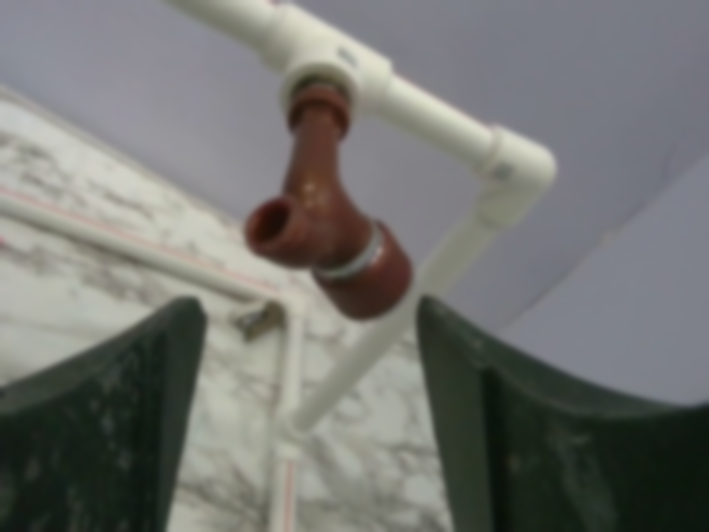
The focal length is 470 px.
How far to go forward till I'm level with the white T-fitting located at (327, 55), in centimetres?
11.4 cm
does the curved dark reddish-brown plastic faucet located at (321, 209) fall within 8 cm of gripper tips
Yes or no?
yes
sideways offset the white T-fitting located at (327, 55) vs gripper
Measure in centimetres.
right by 0.7 cm
